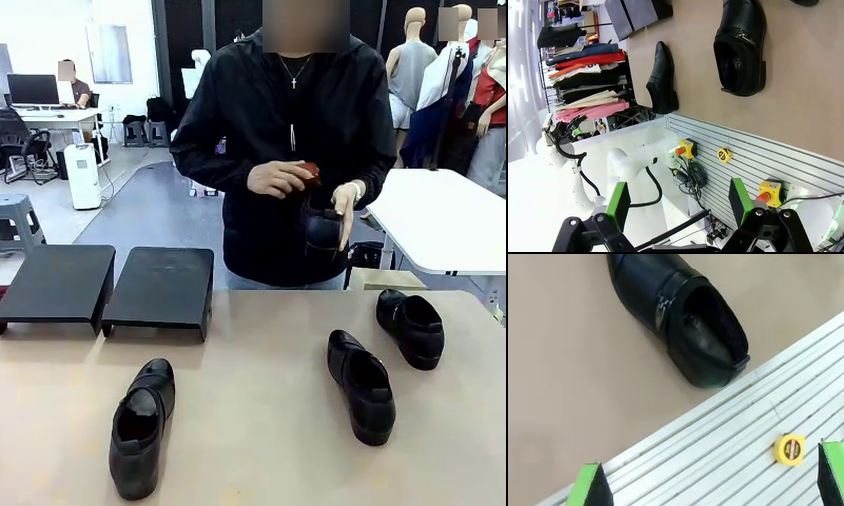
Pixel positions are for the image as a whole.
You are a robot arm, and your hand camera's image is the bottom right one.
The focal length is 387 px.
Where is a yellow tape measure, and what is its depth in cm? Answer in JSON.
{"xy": [789, 450], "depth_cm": 69.7}
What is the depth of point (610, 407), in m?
0.47
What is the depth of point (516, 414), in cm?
42.0
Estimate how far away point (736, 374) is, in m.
0.46
